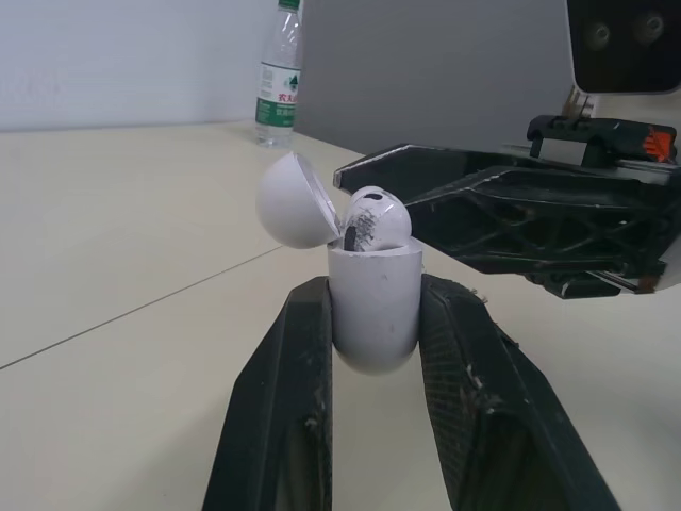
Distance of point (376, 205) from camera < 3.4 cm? no
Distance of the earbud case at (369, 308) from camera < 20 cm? yes
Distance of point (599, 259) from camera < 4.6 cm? no
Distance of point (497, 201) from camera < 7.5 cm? no
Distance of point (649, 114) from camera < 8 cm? no
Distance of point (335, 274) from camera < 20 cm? yes
